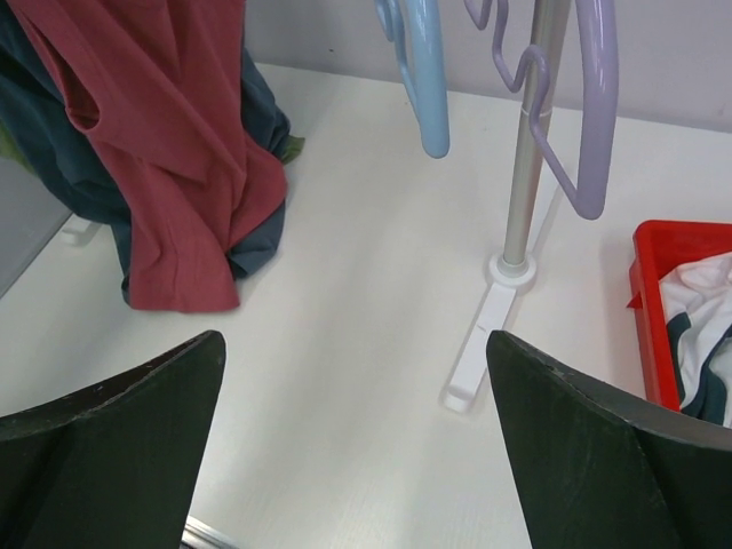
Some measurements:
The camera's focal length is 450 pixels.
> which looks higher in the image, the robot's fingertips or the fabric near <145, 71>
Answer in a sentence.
In the image, the fabric near <145, 71> appears higher than the robot's fingertips.
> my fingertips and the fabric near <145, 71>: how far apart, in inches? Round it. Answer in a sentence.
From the fingertips, the distance to the fabric near <145, 71> comes to 16 in.
